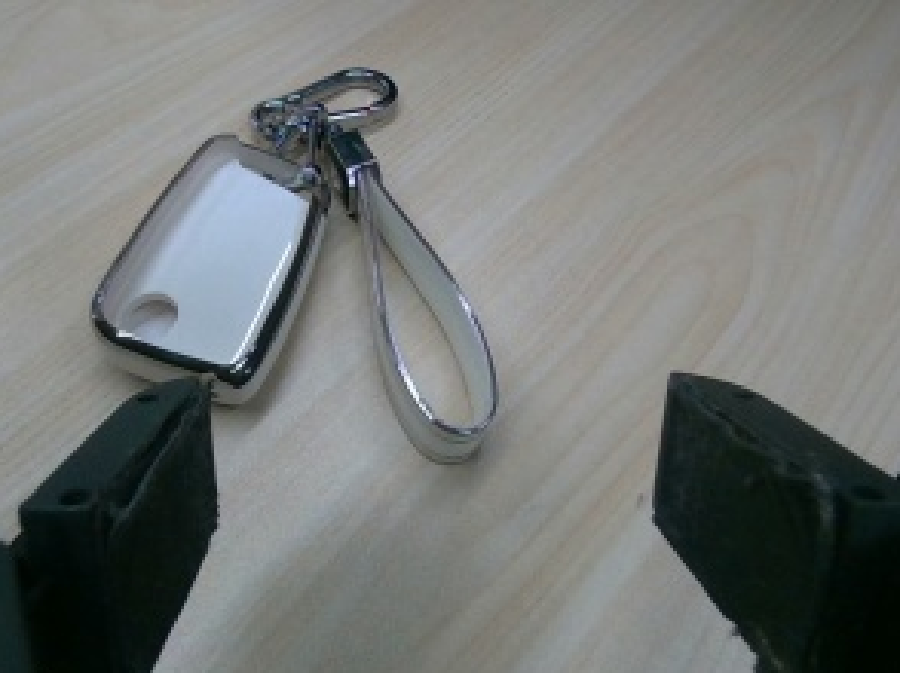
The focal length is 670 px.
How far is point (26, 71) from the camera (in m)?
0.196
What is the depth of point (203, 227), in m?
0.157
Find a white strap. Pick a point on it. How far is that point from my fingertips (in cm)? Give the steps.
Where the fingertips would meet: at (442, 411), depth ~ 11.4 cm
White strap: at (445, 438), depth ~ 13.8 cm
Ahead = object depth - fingertip depth = 13.8 - 11.4 = 2.4 cm
Right of the fingertips ~ 0.3 cm
Down from the fingertips ~ 0.7 cm
Straight-line distance = sqrt(ahead**2 + right**2 + down**2) = sqrt(2.4**2 + 0.3**2 + 0.7**2) = 2.5 cm
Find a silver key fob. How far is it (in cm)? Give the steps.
Position in the image: (197, 295)
Edges: (137, 230), (296, 309)
Span in pixels = sqrt((296 - 137)**2 + (309 - 230)**2) = 178 px
Real span ~ 4.1 cm
Depth = focal length * real span / span in pixels = 670 * 4.1 / 178 = 15.4 cm
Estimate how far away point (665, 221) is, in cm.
18.5
